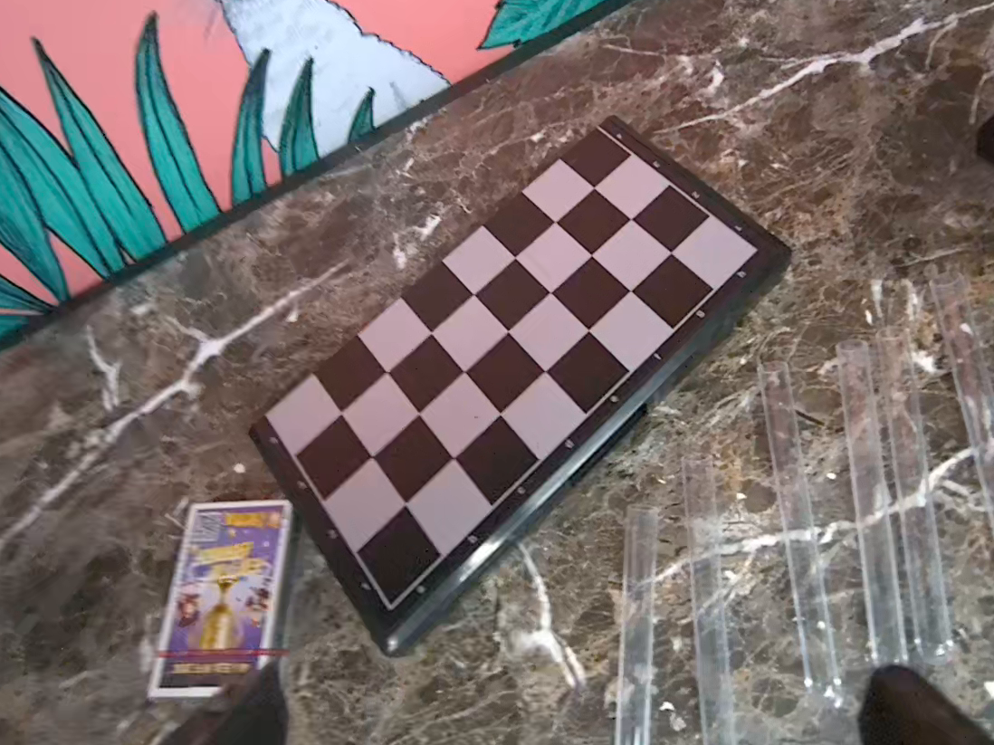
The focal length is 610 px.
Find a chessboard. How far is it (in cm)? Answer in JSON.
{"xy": [485, 389], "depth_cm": 32.5}
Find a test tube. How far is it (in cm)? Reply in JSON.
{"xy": [709, 588], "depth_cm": 29.7}
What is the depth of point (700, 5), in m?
0.456
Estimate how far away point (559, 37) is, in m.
0.483
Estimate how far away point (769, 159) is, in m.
0.394
